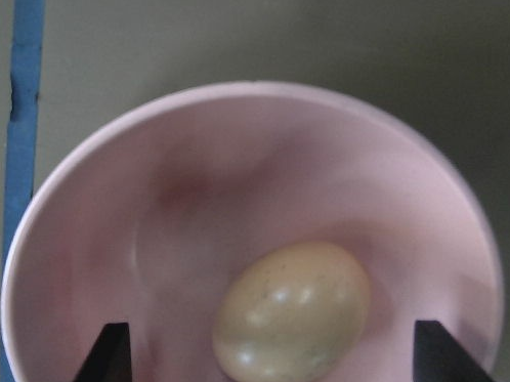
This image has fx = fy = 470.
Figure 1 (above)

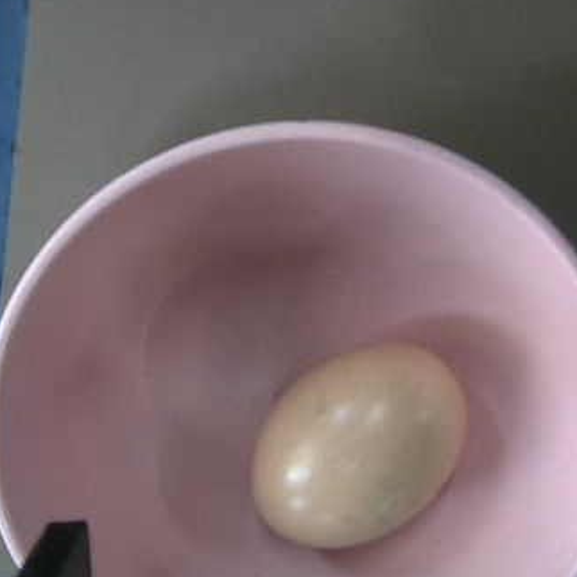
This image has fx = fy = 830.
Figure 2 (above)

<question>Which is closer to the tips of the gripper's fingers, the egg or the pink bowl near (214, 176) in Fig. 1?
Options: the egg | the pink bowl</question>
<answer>the egg</answer>
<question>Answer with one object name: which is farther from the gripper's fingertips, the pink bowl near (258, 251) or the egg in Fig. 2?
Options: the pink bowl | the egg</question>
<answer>the pink bowl</answer>
